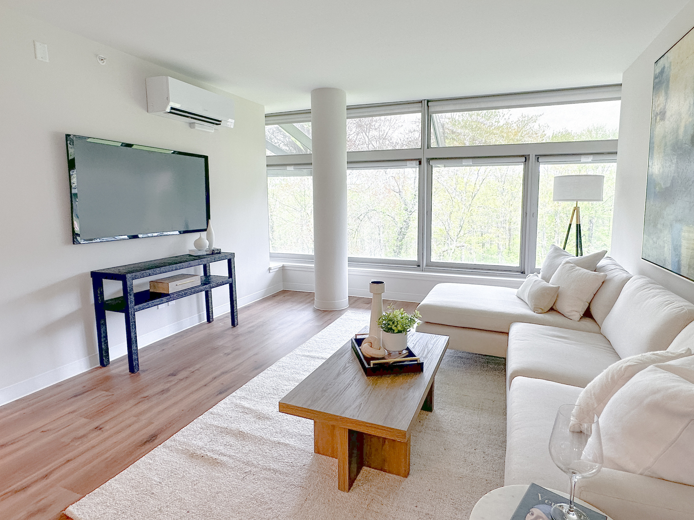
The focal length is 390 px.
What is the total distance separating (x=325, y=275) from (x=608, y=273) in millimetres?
2914

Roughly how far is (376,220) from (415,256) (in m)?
0.73

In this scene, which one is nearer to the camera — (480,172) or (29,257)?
(29,257)

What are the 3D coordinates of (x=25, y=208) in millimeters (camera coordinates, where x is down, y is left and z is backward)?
(-357, 2159, -2707)

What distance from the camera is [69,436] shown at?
2.32m

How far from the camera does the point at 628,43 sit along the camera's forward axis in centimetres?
290

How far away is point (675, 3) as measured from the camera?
2277 millimetres

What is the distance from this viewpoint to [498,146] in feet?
14.8

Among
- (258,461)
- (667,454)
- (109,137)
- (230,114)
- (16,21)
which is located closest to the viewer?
(667,454)

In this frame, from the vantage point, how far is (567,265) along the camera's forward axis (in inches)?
116

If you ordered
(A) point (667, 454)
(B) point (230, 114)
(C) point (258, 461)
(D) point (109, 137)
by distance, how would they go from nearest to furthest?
1. (A) point (667, 454)
2. (C) point (258, 461)
3. (D) point (109, 137)
4. (B) point (230, 114)

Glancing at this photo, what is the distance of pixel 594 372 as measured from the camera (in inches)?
78.3

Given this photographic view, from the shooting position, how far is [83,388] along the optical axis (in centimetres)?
287

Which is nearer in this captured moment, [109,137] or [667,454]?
[667,454]

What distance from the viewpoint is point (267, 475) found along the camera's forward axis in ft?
6.38

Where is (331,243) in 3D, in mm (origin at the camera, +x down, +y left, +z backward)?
(-208, 168, -4625)

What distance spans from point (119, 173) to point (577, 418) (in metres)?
3.50

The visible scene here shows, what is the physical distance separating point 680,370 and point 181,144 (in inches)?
160

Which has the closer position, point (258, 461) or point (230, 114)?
point (258, 461)

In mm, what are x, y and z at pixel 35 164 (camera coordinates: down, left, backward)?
(-661, 2126, -2737)

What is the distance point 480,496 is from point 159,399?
2071 millimetres

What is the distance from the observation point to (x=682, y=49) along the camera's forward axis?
216 cm

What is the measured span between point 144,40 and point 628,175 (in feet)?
13.5
